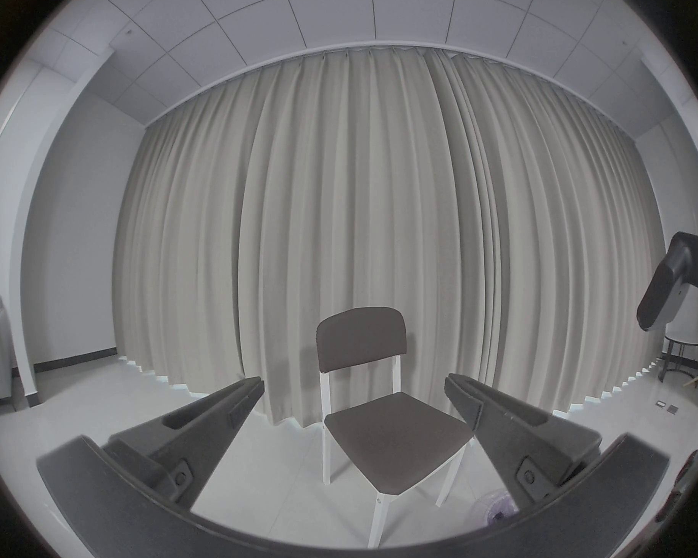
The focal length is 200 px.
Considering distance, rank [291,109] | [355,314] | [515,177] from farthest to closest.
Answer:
1. [291,109]
2. [515,177]
3. [355,314]

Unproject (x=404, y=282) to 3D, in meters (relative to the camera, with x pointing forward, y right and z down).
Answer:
(0.979, 0.281, 0.019)

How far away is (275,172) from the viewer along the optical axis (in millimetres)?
1049

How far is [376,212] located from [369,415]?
89.2 centimetres

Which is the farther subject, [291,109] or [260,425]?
[291,109]

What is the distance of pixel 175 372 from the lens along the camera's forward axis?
1181mm

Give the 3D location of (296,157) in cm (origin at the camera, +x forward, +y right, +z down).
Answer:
(110.7, -32.9, -77.2)

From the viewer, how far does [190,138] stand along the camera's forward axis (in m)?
1.182

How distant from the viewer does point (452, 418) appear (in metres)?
0.513

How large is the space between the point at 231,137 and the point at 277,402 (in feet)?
6.126

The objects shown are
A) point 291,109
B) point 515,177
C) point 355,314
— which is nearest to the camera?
point 355,314

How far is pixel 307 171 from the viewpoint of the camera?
1.027 metres

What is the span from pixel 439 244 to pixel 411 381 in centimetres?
73.2

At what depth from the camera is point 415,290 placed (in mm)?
944

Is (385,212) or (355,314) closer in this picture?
(355,314)

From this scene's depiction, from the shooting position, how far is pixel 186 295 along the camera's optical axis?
116.9cm

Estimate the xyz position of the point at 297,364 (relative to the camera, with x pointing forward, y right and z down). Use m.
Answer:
(1.012, -0.284, 0.471)

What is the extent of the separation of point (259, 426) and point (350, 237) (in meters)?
1.244

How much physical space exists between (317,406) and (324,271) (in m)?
0.787

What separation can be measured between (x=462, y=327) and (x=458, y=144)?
3.451ft

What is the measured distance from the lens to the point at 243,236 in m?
1.069

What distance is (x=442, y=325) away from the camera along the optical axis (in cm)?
95.9
